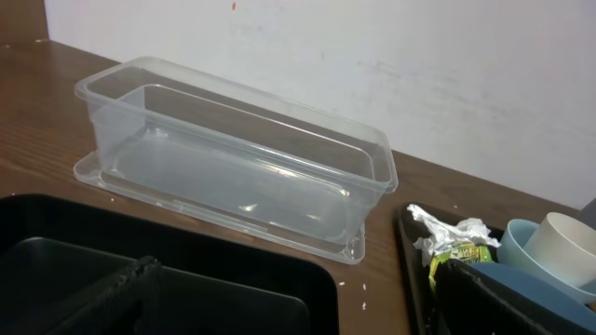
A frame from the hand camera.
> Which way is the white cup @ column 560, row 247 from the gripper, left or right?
Right for the white cup @ column 560, row 247.
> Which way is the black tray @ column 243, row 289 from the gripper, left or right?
Left for the black tray @ column 243, row 289.
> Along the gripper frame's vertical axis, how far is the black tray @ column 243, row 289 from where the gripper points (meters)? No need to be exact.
The gripper should go 0.14 meters down.
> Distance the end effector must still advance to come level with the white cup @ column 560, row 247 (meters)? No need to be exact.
Something like 0.19 meters.
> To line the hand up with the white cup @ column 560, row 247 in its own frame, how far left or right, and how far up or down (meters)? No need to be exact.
It's 0.29 meters right and 0.15 meters down in the gripper's frame.
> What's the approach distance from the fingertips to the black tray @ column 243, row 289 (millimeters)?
120 millimeters along the approach axis.
